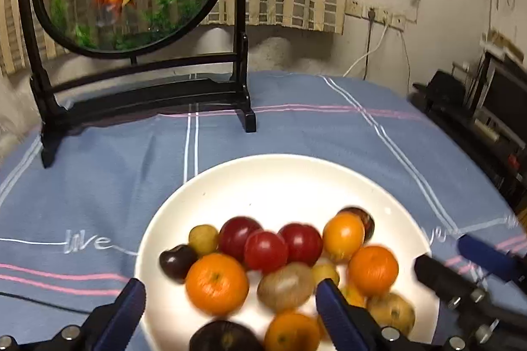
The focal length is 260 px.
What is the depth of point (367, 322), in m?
0.078
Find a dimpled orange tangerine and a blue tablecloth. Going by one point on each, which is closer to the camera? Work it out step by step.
Dimpled orange tangerine: pixel (217, 283), depth: about 16.6 cm
Blue tablecloth: pixel (83, 180), depth: about 29.9 cm
Comparison: 16.6 < 29.9
Closer to the camera: dimpled orange tangerine
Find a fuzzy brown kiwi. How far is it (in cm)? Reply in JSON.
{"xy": [284, 286], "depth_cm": 15.9}
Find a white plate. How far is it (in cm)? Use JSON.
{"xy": [272, 180], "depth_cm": 27.0}
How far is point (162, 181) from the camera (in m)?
0.298
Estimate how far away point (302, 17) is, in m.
0.679
